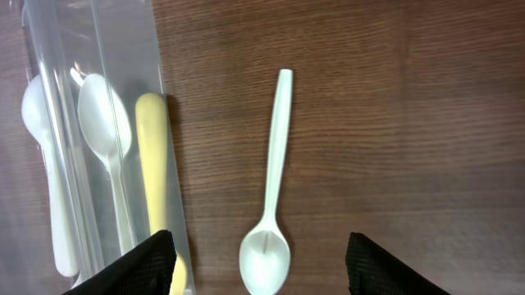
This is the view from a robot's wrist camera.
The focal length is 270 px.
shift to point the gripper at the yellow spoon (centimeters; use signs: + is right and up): [-8, 2]
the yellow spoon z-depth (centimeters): 18
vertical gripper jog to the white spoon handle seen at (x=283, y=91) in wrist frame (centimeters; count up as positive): 3
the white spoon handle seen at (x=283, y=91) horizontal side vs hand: right
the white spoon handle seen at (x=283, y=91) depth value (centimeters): 18
